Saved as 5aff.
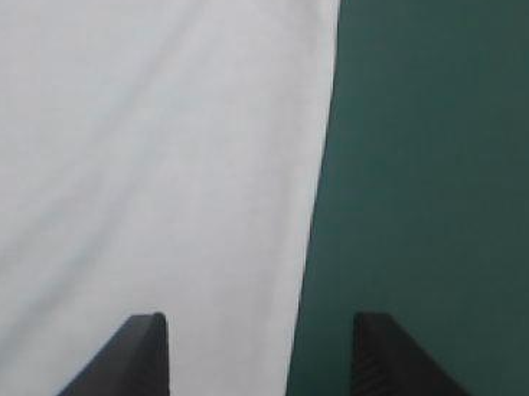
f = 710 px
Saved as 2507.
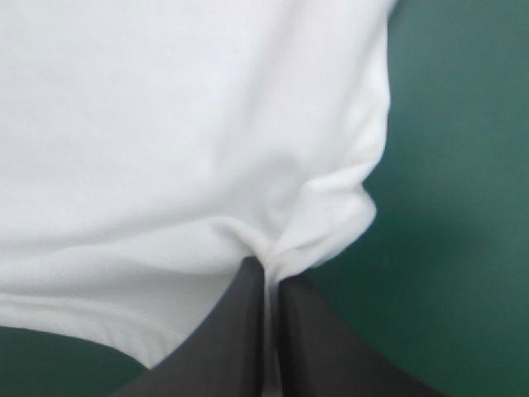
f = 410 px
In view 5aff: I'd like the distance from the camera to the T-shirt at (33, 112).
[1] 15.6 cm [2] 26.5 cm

[2] 26.5 cm

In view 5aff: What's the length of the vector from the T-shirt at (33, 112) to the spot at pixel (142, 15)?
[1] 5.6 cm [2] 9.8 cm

[1] 5.6 cm

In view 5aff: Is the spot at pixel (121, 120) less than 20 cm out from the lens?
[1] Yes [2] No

[2] No

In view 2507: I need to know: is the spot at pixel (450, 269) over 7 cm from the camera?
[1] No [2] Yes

[2] Yes

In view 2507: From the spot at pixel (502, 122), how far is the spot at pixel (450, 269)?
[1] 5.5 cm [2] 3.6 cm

[1] 5.5 cm

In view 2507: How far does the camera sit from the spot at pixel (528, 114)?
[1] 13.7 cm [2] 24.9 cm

[1] 13.7 cm

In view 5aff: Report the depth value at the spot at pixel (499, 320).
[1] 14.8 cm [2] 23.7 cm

[2] 23.7 cm

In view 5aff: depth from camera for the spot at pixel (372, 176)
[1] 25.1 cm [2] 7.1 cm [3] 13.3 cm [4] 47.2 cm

[1] 25.1 cm

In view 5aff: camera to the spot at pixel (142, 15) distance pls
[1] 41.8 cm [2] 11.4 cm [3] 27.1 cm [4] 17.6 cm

[3] 27.1 cm

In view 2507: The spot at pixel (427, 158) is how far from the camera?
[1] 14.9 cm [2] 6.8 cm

[1] 14.9 cm

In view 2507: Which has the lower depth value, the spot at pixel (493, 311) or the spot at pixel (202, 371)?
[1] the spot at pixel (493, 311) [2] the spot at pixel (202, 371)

[2] the spot at pixel (202, 371)

